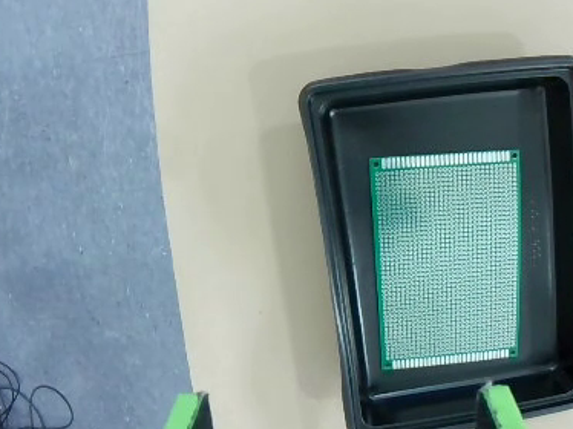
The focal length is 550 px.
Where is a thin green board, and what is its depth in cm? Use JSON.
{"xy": [445, 207], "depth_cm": 28.4}
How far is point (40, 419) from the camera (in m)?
1.292
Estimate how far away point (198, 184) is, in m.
0.281
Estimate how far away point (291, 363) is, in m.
0.307
